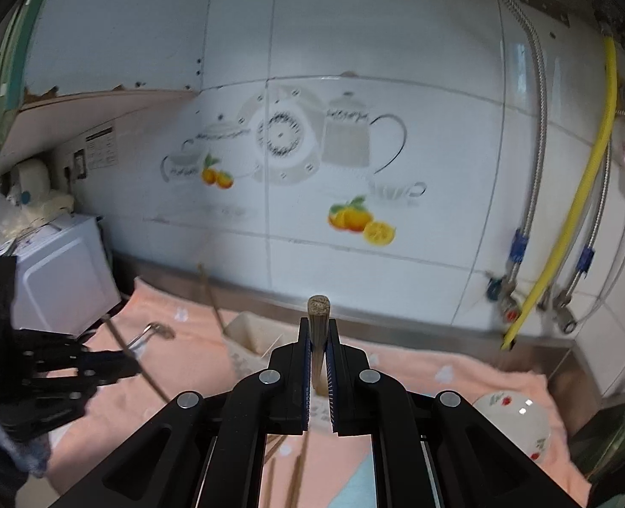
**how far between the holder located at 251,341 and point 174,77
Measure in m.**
0.424

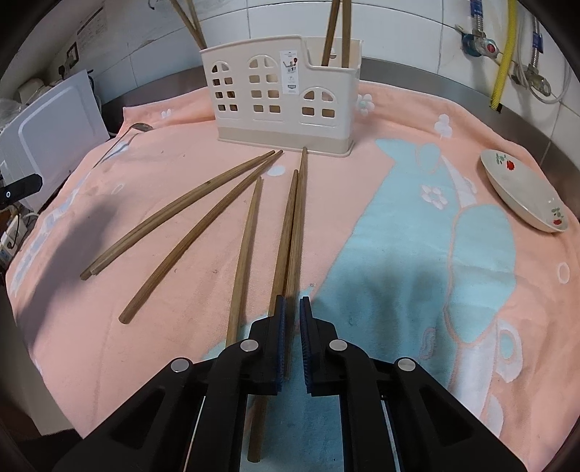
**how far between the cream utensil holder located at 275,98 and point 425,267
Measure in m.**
0.224

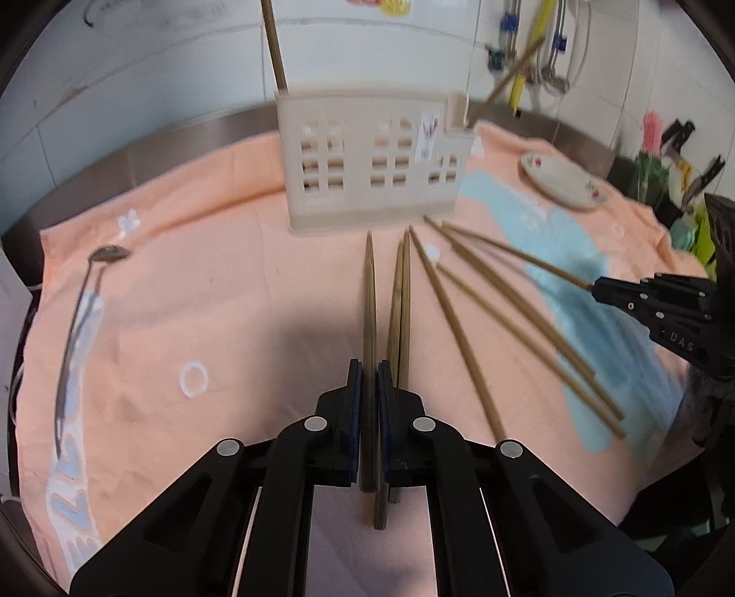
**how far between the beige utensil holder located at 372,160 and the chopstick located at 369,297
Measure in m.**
0.122

